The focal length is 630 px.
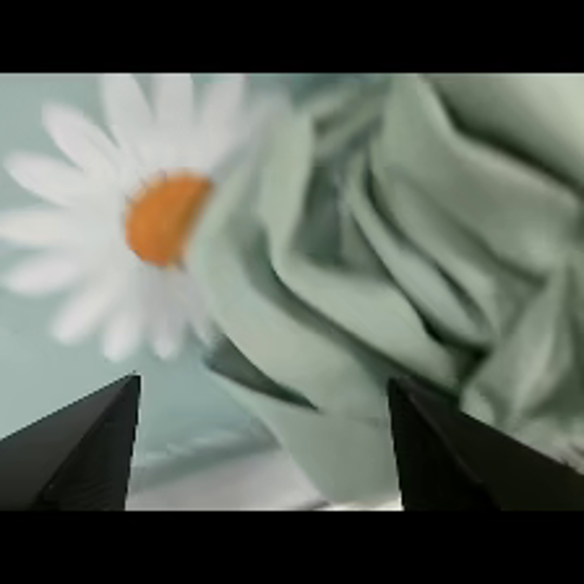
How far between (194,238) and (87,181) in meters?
0.045

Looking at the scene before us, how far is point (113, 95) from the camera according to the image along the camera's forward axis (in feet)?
0.693

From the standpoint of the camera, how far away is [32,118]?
0.205m

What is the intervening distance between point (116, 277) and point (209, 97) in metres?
0.075

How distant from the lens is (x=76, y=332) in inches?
9.44

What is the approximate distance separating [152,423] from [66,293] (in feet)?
0.238

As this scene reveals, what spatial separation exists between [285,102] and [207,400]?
0.131 metres

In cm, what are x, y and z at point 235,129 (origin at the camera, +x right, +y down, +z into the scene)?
(-1.3, -6.5, 23.3)

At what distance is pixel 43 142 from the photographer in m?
0.209

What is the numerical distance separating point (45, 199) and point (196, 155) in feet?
0.183

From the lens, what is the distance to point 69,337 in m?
0.239

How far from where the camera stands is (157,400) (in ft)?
0.878

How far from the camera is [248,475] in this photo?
12.16 inches

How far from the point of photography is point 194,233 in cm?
24.2

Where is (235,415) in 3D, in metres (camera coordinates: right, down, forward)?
(-0.017, 0.053, 0.290)

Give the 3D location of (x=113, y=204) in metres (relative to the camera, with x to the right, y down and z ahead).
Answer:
(-0.057, -0.035, 0.226)

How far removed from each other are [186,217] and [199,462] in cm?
11.9

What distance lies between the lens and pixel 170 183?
23.2 cm
